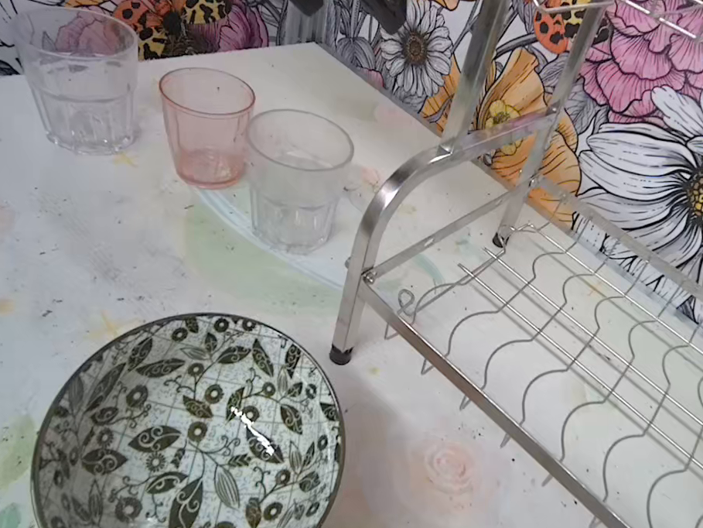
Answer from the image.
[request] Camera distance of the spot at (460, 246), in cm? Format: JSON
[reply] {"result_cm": 52.4}
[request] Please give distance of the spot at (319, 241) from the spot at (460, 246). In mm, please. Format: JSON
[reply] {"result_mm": 143}
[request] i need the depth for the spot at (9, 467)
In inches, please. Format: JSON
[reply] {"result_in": 13.0}
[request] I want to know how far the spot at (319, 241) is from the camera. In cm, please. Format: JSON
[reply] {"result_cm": 49.2}
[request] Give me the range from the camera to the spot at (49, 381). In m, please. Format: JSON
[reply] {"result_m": 0.367}
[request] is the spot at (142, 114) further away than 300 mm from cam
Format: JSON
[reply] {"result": true}
